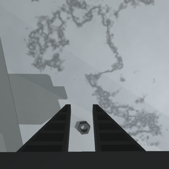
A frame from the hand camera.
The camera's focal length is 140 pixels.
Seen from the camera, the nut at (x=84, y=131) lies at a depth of 25.4 cm.
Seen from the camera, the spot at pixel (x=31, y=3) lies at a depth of 23.0 cm.
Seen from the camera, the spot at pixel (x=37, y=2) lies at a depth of 23.0 cm.
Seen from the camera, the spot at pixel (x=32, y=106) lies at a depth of 25.5 cm.
